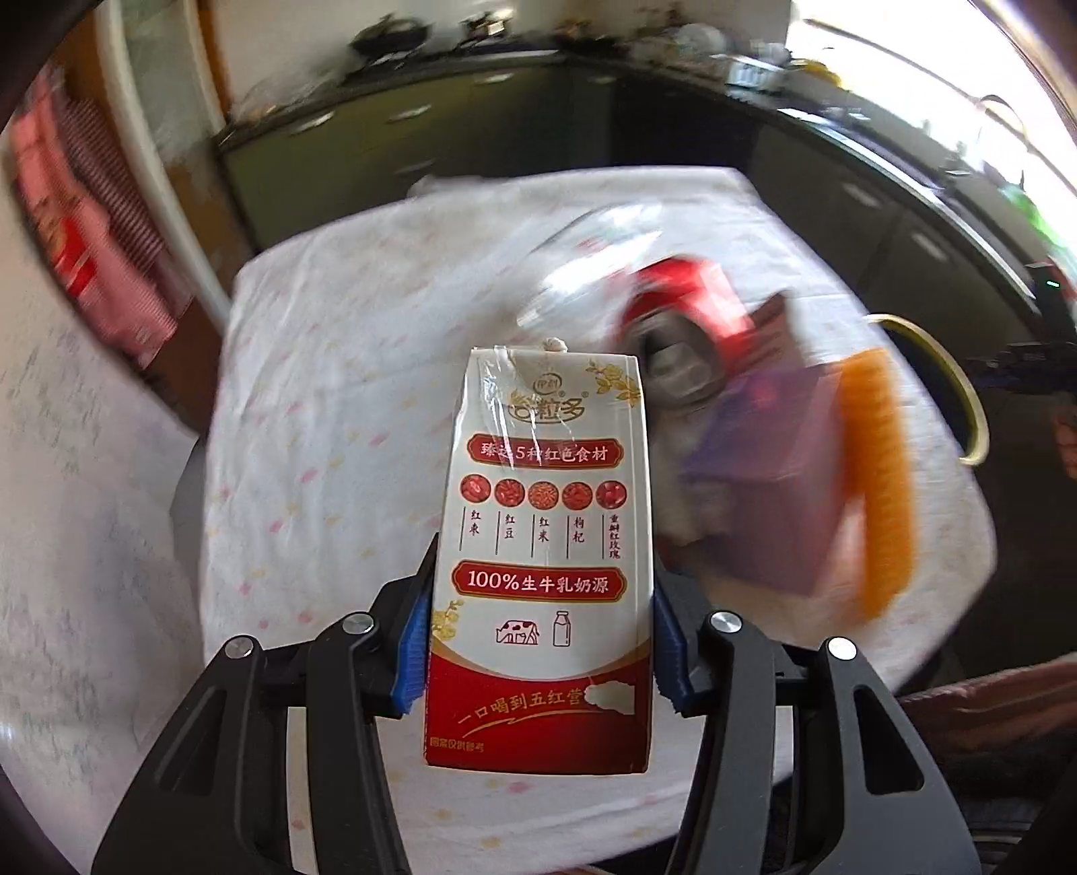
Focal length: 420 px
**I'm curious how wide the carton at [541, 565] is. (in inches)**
Approximately 2.0 in.

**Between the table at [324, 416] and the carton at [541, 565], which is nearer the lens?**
The carton.

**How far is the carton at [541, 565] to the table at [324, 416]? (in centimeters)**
Approximately 21.3 cm.

